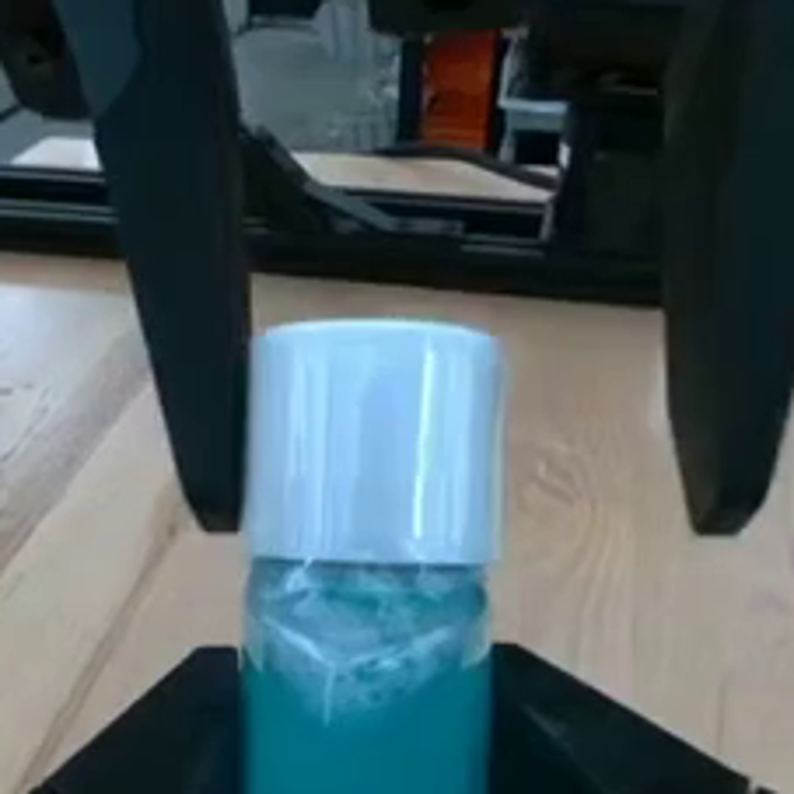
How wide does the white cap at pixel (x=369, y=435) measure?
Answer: 21 mm.
